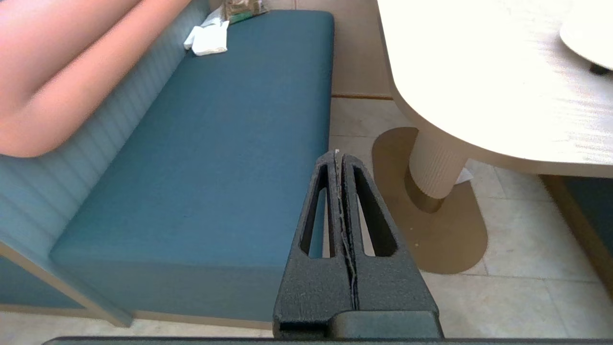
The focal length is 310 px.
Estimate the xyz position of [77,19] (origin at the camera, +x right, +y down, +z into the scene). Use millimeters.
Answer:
(-428, -289, 576)

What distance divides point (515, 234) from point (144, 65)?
1.34m

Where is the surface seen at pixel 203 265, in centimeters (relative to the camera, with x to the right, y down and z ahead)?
(-18.9, 16.5, 56.9)

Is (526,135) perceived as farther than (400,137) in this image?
No

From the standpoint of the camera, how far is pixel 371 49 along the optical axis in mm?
1447

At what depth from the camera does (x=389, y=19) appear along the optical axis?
23.12 inches

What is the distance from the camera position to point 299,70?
3.265ft

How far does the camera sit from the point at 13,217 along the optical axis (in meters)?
0.52

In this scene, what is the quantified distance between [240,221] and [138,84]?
514 millimetres

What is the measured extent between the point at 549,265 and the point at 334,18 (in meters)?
1.25

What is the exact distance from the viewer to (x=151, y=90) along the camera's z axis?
2.936 feet

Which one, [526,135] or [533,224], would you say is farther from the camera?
[533,224]

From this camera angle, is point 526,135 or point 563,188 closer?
point 526,135

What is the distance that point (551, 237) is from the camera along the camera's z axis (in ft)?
3.66

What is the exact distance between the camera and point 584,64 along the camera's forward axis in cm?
47.3

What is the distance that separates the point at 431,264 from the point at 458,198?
320mm

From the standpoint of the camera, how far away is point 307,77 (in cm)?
97.1
